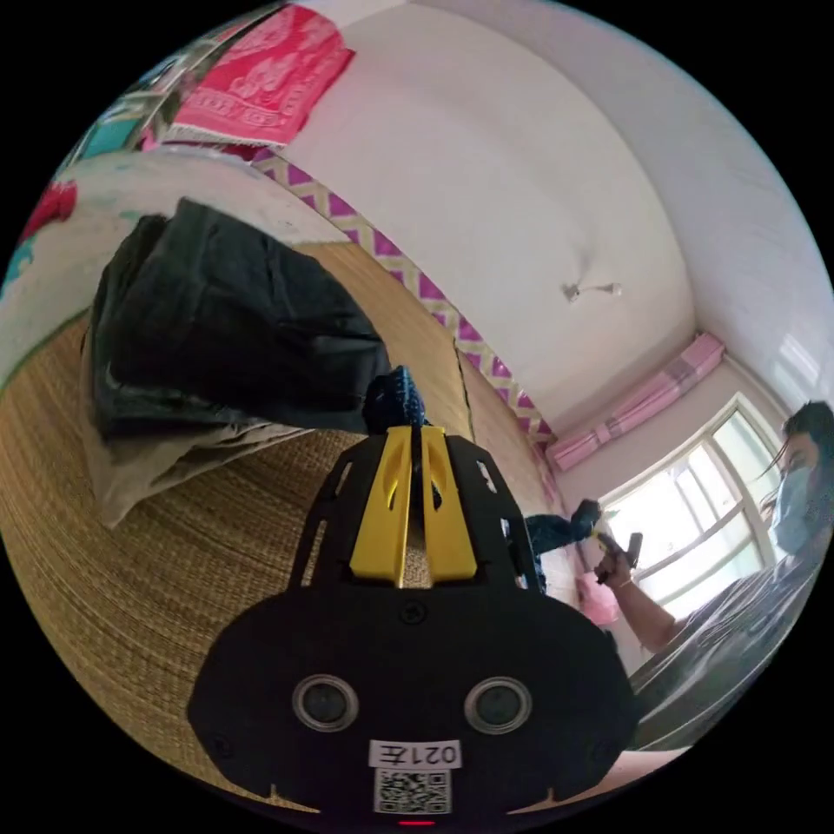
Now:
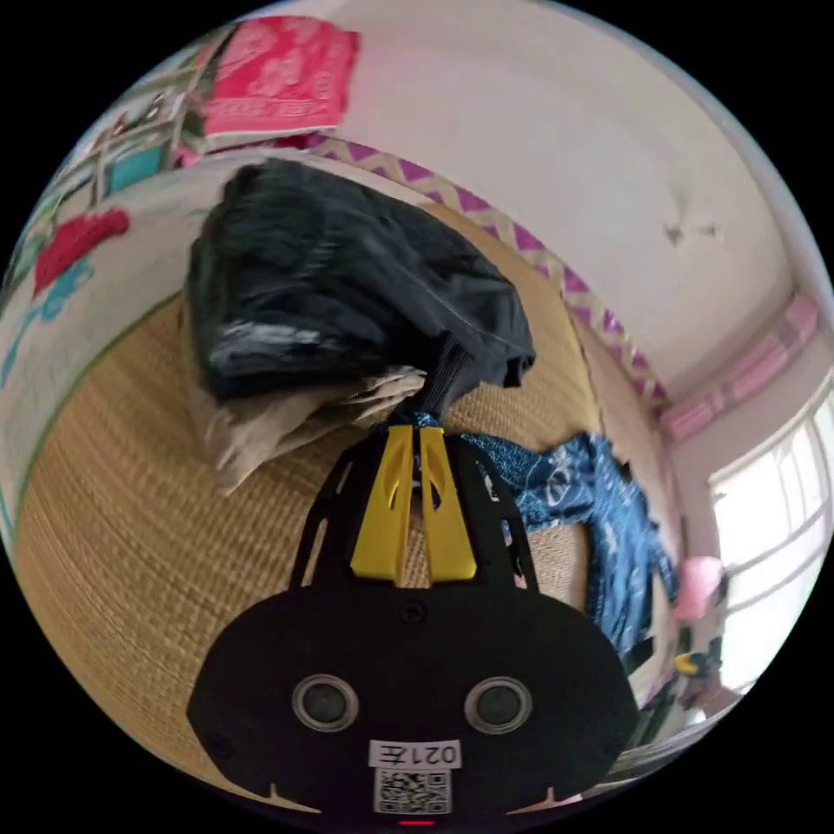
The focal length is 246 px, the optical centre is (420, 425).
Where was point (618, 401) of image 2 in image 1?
[501, 441]
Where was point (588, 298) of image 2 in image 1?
[479, 346]
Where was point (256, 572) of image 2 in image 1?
[140, 602]
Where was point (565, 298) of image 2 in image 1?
[457, 345]
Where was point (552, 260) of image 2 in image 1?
[449, 309]
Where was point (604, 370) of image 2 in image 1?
[487, 412]
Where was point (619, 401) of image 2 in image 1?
[502, 441]
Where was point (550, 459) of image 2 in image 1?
hidden
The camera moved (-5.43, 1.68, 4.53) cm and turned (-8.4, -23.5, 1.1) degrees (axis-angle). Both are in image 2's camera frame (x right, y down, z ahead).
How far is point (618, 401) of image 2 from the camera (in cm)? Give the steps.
In image 1: (501, 441)
Lens distortion: too large to triangulate
Depth by eye: about 101.2 cm
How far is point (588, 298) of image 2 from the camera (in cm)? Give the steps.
In image 1: (479, 346)
Lens distortion: too large to triangulate
Depth by eye: about 140.0 cm
